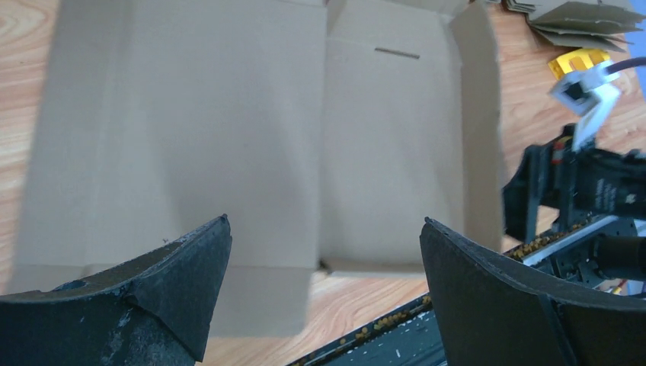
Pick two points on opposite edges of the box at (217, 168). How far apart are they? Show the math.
True size ≈ 46.6 cm
Opposite edges: (29, 168), (501, 168)
Size in pixels = 501 - 29 = 472 px
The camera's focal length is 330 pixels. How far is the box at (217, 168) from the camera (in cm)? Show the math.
Depth = focal length * true size / size in pixels = 330 * 46.6 / 472 = 32.6 cm
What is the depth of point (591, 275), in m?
0.479
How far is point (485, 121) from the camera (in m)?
0.411
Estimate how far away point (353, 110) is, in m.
0.385
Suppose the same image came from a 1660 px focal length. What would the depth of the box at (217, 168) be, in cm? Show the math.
Depth = focal length * true size / size in pixels = 1660 * 46.6 / 472 = 163.9 cm
